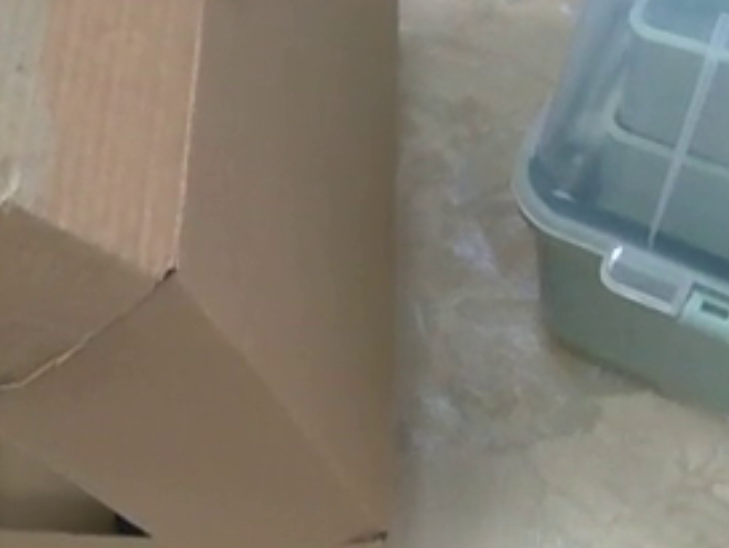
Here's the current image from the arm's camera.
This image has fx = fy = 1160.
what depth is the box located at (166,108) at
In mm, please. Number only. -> 237
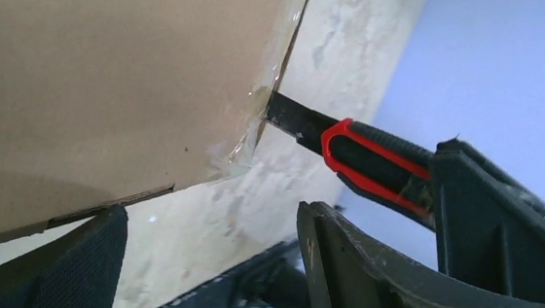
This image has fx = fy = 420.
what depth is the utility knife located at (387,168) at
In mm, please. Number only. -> 196
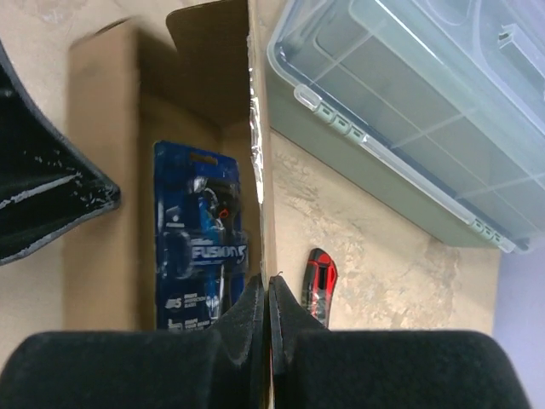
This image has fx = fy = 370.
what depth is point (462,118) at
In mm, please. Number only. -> 322
